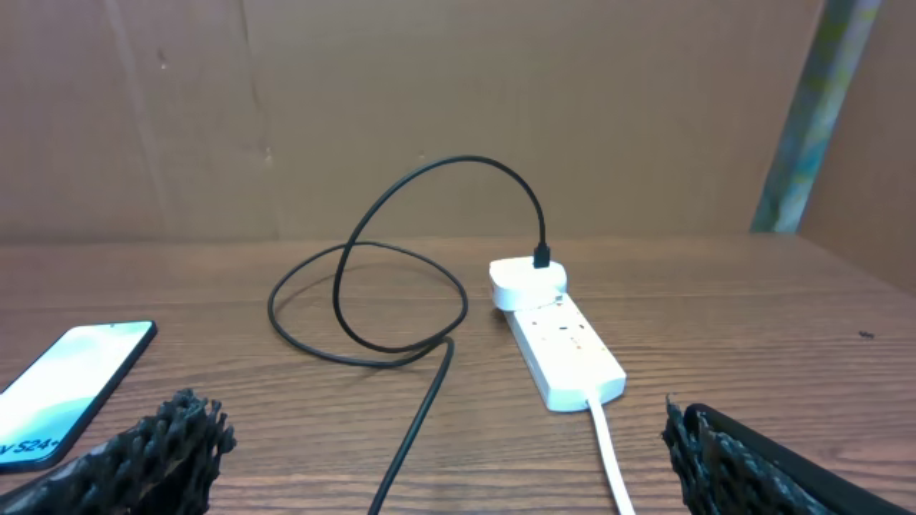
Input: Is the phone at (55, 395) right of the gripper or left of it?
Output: Left.
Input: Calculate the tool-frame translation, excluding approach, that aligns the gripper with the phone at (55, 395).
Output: Left by 29.7 centimeters, down by 16.5 centimeters.
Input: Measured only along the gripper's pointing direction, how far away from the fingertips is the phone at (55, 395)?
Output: 19.3 centimeters.
